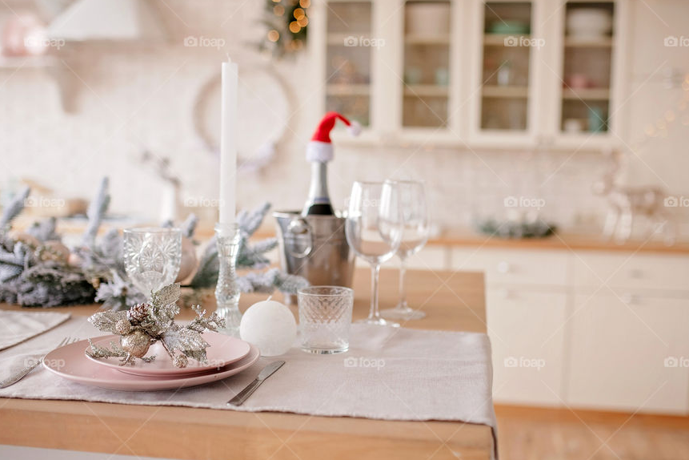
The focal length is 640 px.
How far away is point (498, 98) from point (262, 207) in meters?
1.97

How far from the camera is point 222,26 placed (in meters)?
3.30

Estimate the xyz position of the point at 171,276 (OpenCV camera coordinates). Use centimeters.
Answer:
(-26, 7, 96)

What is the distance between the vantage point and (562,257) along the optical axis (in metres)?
2.67

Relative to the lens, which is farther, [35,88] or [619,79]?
[35,88]

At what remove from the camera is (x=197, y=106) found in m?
3.37

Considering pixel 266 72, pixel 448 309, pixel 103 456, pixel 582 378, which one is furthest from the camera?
pixel 266 72

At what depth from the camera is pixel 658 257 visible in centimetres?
262

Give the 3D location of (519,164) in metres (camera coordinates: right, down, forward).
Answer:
(0.87, -0.32, 3.15)

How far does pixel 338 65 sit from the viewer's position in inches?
118

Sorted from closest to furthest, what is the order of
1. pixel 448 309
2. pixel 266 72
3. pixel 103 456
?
pixel 103 456
pixel 448 309
pixel 266 72

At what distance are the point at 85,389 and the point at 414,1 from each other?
2.57 m

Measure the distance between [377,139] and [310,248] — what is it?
73.9 inches

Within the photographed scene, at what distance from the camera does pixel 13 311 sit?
1.08 metres

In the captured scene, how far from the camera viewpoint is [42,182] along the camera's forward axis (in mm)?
3519

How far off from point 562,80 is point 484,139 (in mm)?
426

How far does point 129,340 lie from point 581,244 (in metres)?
2.29

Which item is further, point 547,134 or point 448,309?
point 547,134

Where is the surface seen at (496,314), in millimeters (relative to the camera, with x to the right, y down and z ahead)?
(649, 360, 2730)

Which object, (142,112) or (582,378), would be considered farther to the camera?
(142,112)

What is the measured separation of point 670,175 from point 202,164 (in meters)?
2.30

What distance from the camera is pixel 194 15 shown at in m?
3.32

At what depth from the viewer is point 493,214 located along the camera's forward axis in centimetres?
316
